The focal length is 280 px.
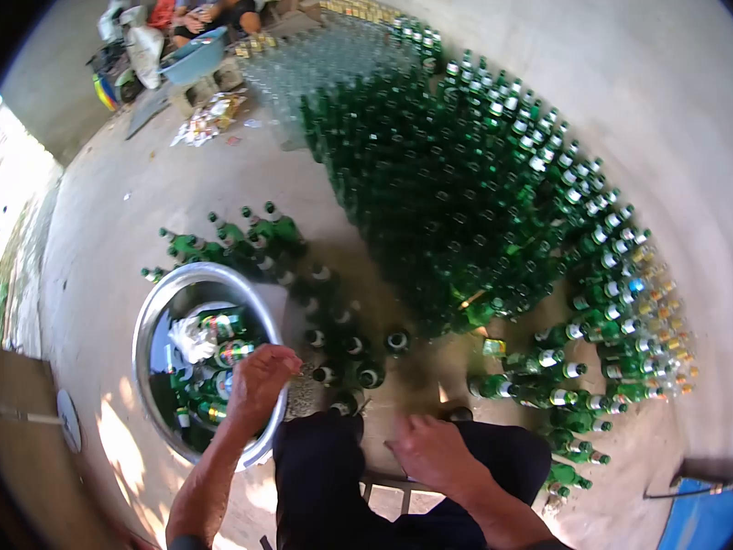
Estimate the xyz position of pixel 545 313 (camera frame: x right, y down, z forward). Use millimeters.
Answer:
(598, 130, 801)

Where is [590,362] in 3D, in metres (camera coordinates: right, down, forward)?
(0.766, 0.308, 0.707)

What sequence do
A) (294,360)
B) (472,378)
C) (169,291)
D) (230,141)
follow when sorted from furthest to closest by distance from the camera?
1. (230,141)
2. (472,378)
3. (169,291)
4. (294,360)

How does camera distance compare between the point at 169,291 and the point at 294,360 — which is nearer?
the point at 294,360

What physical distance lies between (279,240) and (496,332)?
70.2 cm

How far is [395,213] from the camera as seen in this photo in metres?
0.74

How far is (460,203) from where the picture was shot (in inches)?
27.89

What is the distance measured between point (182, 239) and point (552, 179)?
1214mm

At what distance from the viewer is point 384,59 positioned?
92.1cm

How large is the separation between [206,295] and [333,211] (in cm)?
52.1

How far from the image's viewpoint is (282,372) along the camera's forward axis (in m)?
0.35

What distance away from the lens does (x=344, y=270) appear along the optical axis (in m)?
0.86

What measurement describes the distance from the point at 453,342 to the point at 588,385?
1.751 feet

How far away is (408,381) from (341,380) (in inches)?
7.54

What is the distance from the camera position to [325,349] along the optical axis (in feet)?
2.35

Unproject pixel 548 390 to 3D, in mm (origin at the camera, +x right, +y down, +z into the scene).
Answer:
(448, 292, 551)

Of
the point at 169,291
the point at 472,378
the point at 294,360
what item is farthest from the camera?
the point at 472,378

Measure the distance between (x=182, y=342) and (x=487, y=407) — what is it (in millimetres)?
831

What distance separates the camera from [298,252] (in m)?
0.84

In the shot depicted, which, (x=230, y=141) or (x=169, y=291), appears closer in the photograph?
(x=169, y=291)

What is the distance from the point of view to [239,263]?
693mm

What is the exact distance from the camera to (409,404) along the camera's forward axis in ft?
2.41
